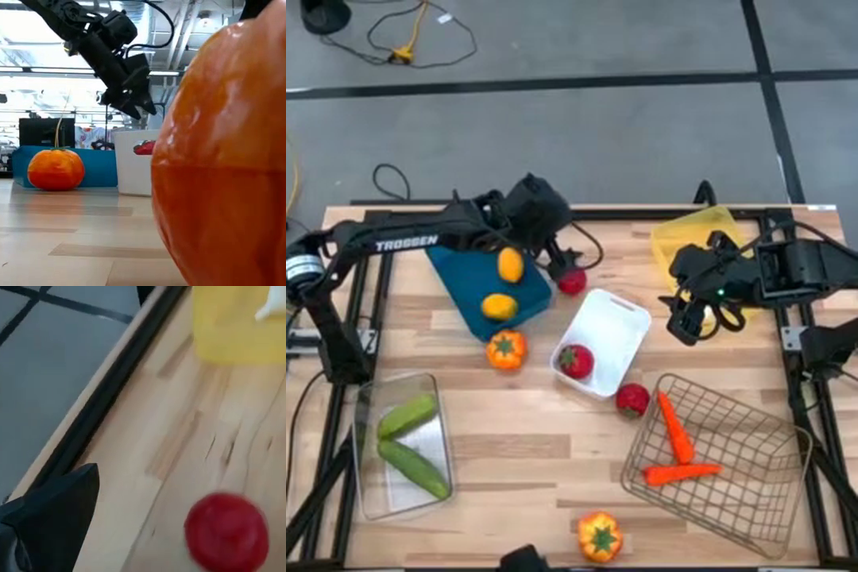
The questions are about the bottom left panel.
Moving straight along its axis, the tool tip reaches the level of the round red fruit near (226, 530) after 57 millimetres.
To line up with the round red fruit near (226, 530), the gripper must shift right.
